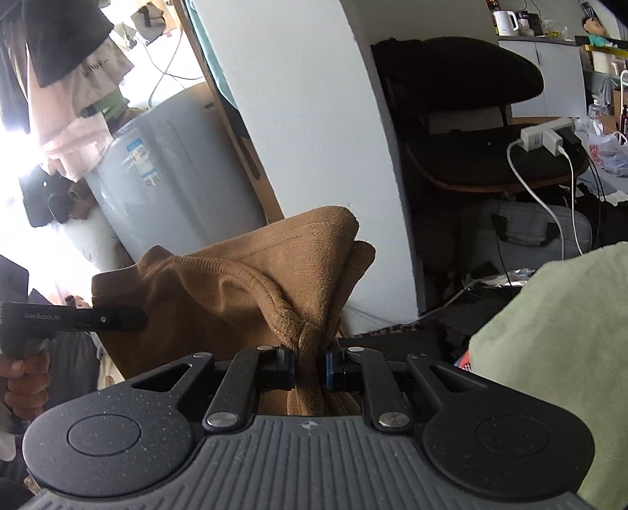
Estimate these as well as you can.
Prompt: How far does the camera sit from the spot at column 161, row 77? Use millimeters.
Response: 834mm

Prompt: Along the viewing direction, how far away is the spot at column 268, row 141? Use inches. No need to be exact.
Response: 19in

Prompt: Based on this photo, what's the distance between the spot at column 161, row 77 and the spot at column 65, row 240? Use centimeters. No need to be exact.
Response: 74cm

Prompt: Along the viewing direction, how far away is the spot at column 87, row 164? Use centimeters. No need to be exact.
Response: 66cm

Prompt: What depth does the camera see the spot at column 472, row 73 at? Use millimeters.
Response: 633mm

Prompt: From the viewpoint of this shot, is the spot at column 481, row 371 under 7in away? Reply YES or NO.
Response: NO

